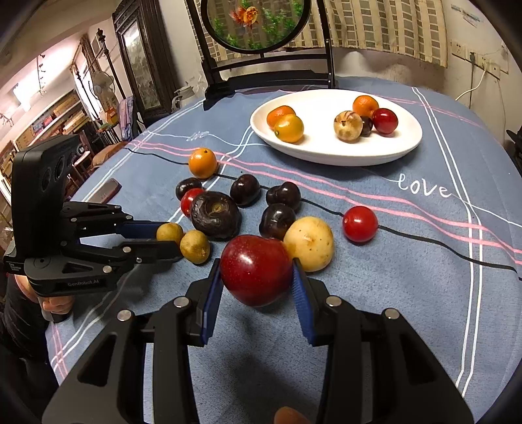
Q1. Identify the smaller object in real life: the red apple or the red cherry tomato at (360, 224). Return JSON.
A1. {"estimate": "red cherry tomato"}

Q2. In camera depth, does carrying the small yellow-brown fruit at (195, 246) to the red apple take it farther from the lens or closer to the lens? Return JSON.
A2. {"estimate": "closer"}

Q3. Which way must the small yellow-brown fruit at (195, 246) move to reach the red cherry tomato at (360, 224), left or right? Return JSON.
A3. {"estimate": "right"}

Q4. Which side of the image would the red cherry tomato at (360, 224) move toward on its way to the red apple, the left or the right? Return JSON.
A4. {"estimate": "left"}

